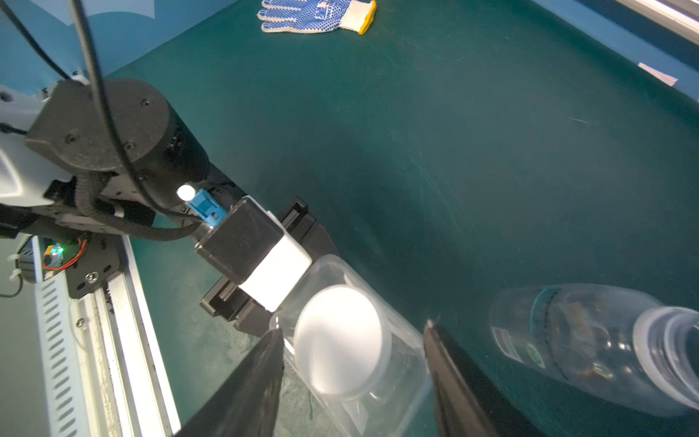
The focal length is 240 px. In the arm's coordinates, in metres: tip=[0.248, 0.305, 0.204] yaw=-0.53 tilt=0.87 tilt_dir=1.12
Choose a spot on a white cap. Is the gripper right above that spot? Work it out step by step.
White cap: at (340, 346)
Going straight down, the gripper lands at: (351, 344)
Error right in the picture ≈ -0.003 m
Error up in the picture ≈ -0.001 m
Picture right, in the arm's axes = (cos(yaw), sin(yaw)) = (cos(-0.53), sin(-0.53)) = (0.863, -0.506)
Picture up, in the arm's axes = (-sin(yaw), cos(yaw)) = (0.506, 0.863)
Move = error right × picture right + error up × picture up = -0.003 × (0.863, -0.506) + (-0.001) × (0.506, 0.863) = (-0.003, 0.001) m
New position = tip + move = (0.248, 0.305) + (-0.003, 0.001) = (0.245, 0.306) m
Length of the move = √((-0.003)² + 0.001²) = 0.003 m
Lined up (within 0.02 m)? 0.003 < 0.02, so yes
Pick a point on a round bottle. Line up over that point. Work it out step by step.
Round bottle: at (590, 347)
Going straight down, the gripper lands at: (351, 344)
Error right in the picture ≈ 0.135 m
Error up in the picture ≈ -0.005 m
Picture right, in the arm's axes = (cos(yaw), sin(yaw)) = (cos(-0.53), sin(-0.53)) = (0.863, -0.506)
Picture up, in the arm's axes = (-sin(yaw), cos(yaw)) = (0.506, 0.863)
Move = error right × picture right + error up × picture up = 0.135 × (0.863, -0.506) + (-0.005) × (0.506, 0.863) = (0.114, -0.073) m
New position = tip + move = (0.248, 0.305) + (0.114, -0.073) = (0.362, 0.232) m
Length of the move = √(0.114² + (-0.073)²) = 0.135 m
Lined up before moving (within 0.02 m)? 0.135 ≥ 0.02, so no
